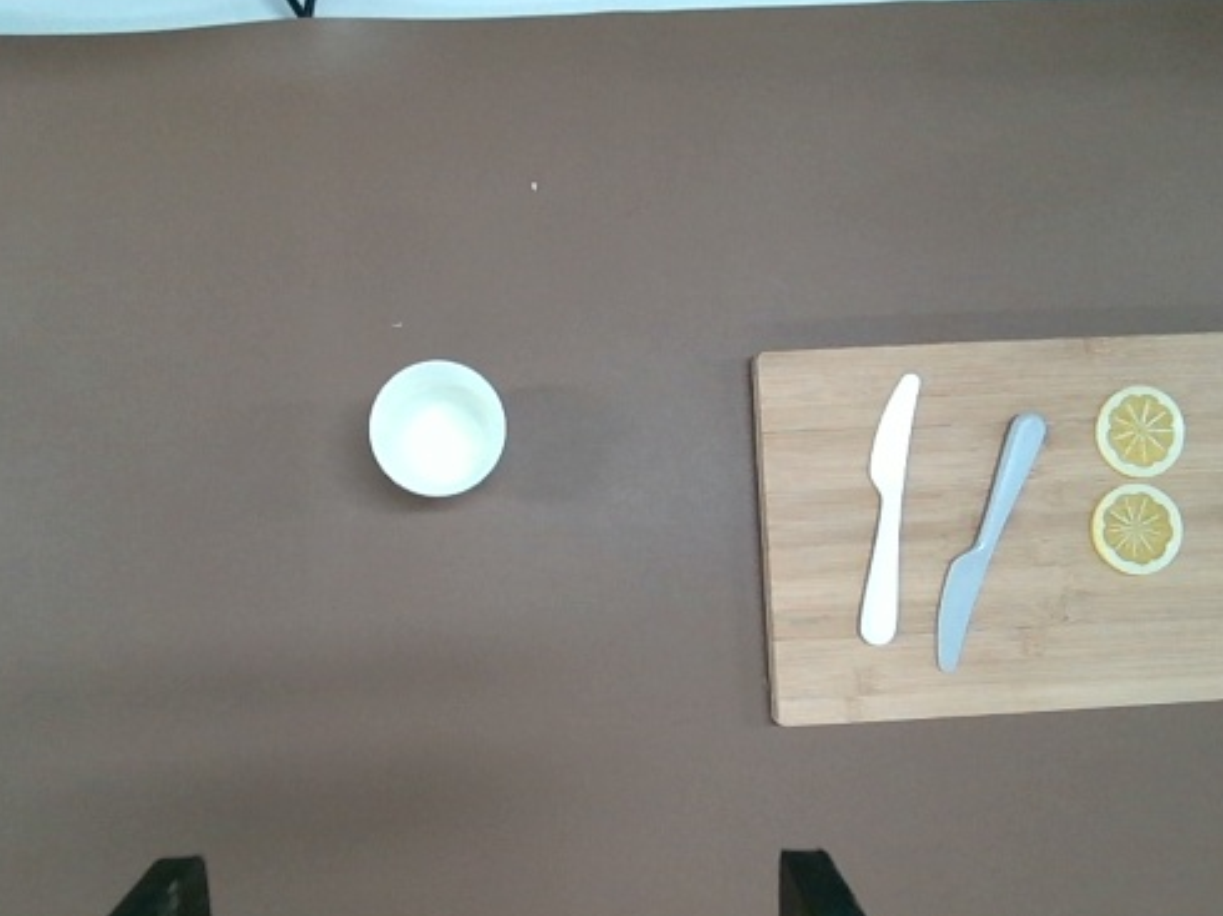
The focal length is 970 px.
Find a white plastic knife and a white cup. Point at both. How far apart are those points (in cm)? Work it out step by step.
White plastic knife: pixel (887, 465), depth ≈ 61.3 cm
White cup: pixel (438, 420), depth ≈ 56.6 cm
Difference in the image plane ≈ 28.0 cm
Depth difference = 61.3 - 56.6 = 4.7 cm
Total distance = √(difference in the image plane² + depth difference²) = √(28.0² + 4.7²) = 28.4 cm
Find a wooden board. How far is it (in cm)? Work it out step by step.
Pixel: (1069, 632)
Edge pixels: (1005, 341), (1026, 710)
Size in the image = √((1026 - 1005)² + (710 - 341)²) = 370 px
Actual size ≈ 23.7 cm
Distance from the camera = focal length · actual size / size in the image = 970 · 23.7 / 370 = 62.1 cm
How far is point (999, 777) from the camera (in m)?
0.622
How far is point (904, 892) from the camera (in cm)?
61.8
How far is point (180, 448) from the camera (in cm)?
61.7
